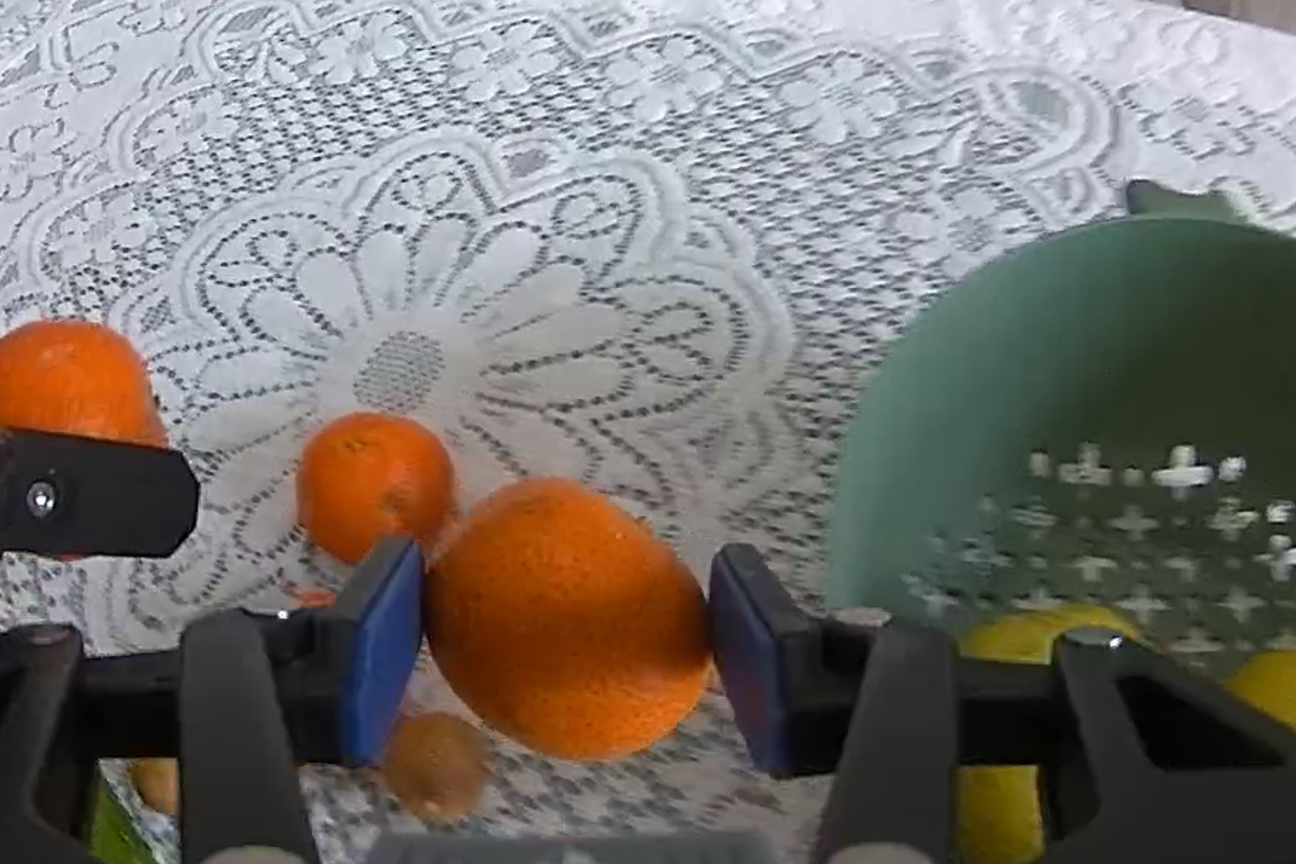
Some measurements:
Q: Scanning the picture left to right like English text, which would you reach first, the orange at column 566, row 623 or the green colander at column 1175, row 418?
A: the orange
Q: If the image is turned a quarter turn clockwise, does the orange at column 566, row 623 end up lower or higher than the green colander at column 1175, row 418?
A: higher
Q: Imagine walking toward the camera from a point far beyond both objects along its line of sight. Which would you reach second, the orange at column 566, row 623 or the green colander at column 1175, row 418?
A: the orange
